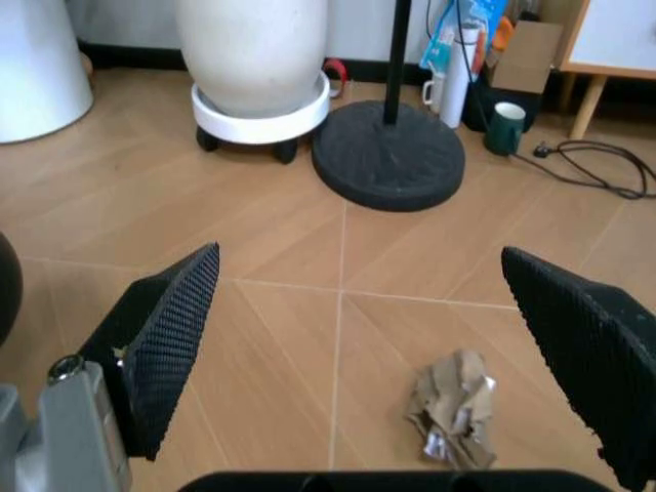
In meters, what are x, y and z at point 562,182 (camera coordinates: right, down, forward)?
(0.637, -0.129, 0.883)

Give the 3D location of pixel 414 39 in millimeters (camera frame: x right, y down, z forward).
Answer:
(322, -564, 1195)

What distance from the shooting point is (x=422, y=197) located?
781mm

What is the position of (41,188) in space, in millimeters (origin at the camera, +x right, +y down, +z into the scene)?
(-716, -111, 824)

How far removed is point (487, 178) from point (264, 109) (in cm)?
60.4

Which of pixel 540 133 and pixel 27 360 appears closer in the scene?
pixel 27 360

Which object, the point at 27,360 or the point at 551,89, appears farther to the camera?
the point at 551,89

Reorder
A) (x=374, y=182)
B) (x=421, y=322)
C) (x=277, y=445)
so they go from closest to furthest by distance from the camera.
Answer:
(x=277, y=445) < (x=421, y=322) < (x=374, y=182)

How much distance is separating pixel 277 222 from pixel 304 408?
13.91 inches

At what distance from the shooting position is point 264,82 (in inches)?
30.73

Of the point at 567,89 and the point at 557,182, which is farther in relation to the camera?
the point at 567,89

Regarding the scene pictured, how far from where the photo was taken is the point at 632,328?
3.31 inches

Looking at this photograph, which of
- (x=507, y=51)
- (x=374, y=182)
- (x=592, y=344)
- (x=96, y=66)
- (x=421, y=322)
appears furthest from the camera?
(x=96, y=66)

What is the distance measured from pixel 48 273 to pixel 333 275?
1.876 ft

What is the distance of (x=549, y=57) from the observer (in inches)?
35.79

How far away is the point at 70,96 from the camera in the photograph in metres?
1.00

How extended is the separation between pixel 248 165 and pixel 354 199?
308 mm

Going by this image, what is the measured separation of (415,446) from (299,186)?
1.771ft

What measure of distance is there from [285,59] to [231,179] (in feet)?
0.87

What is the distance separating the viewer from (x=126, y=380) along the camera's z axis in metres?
0.07

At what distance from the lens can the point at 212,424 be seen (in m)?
0.48

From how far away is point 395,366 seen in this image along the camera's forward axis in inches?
21.66

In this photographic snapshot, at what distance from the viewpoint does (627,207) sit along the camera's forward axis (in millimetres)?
823
